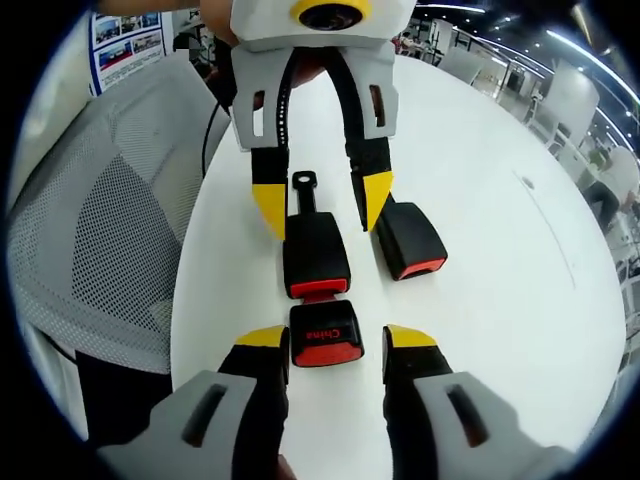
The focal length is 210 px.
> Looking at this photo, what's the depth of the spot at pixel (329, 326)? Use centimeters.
It's about 14.0 centimeters away.
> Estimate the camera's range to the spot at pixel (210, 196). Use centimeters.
Depth: 24.4 centimeters.
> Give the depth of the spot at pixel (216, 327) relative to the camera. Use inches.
6.2 inches, roughly.
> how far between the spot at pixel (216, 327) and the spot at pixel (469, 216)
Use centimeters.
It's about 33.4 centimeters.
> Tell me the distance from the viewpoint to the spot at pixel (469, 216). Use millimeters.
Estimated at 253 millimeters.
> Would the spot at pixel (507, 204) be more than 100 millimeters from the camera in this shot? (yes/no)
Yes
